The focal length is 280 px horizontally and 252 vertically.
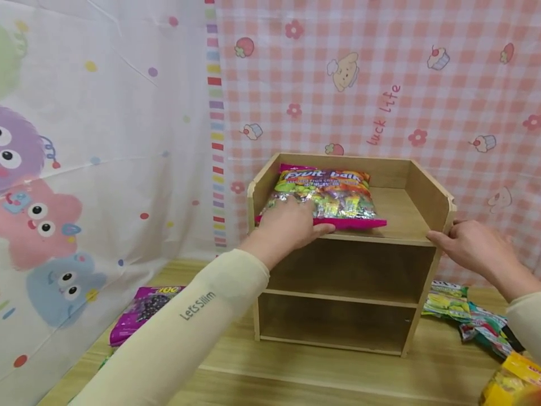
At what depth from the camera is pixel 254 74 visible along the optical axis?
0.604 metres

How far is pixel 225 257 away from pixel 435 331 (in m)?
0.572

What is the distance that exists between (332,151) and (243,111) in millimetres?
227

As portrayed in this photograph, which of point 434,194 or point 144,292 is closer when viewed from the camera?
point 434,194

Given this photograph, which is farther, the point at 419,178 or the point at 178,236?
the point at 178,236

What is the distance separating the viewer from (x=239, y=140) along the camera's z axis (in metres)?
0.680

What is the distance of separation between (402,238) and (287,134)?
14.63 inches

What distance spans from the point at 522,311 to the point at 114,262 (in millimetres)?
765

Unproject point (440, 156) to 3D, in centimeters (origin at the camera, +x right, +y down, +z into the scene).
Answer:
(38.2, -11.7, 60.1)

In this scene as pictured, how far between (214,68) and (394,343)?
761mm

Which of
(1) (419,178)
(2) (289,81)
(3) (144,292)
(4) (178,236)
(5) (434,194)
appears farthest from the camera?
(4) (178,236)

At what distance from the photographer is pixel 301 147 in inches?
26.39

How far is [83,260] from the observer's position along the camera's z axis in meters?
0.618

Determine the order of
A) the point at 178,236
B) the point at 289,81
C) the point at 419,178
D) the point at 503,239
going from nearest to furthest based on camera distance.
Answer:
the point at 503,239, the point at 419,178, the point at 289,81, the point at 178,236

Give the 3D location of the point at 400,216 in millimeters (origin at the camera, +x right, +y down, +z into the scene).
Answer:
(245, 27, 509)

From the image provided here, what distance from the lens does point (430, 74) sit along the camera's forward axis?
1.755ft

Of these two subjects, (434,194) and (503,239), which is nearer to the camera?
(503,239)

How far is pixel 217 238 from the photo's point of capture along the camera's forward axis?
85.3cm

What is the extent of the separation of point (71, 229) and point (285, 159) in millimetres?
465

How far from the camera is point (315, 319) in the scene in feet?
2.126

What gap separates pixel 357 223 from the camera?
0.450m

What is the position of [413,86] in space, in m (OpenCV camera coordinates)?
(0.292, -0.265, 0.551)

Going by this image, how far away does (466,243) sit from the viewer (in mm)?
354
